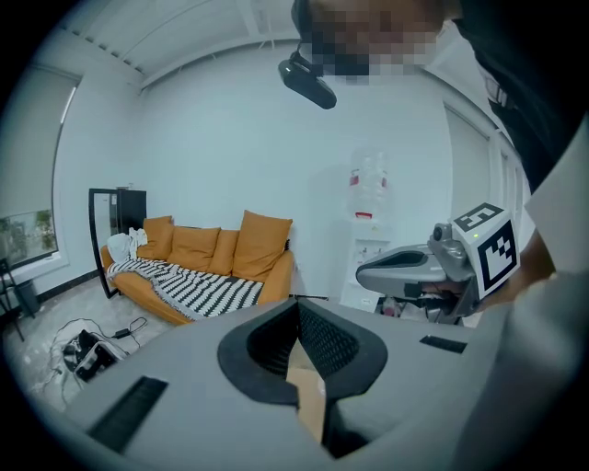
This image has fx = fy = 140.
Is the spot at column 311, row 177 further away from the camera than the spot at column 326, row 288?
no
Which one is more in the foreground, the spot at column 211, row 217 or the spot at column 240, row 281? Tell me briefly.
The spot at column 240, row 281.
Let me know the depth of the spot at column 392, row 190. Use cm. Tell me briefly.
106.8 cm.
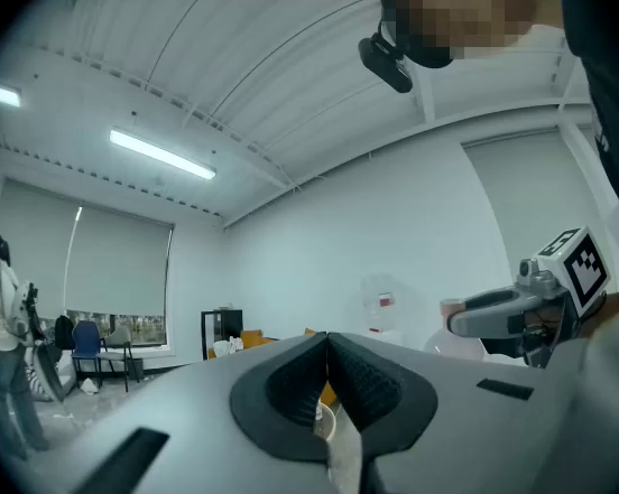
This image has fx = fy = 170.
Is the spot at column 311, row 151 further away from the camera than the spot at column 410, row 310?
yes
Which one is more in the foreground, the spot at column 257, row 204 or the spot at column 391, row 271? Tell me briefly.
The spot at column 391, row 271.
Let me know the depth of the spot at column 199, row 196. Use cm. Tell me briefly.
277.0 cm.
